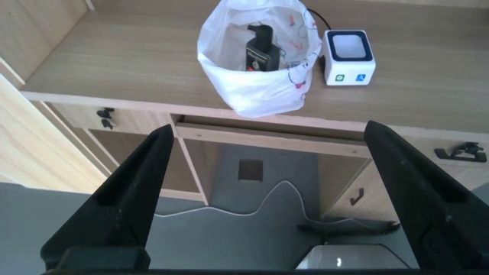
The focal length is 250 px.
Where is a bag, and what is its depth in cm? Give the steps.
Pixel: (262, 94)
Edge pixels: (198, 58), (316, 58)
Apparent size = 316 - 198 = 118 px
Real size ≈ 22.4 cm
Depth = focal length · real size / apparent size = 250 · 22.4 / 118 = 47.5 cm
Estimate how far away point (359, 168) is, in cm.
71.6
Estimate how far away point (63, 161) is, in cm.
83.0
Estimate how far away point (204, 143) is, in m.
0.928
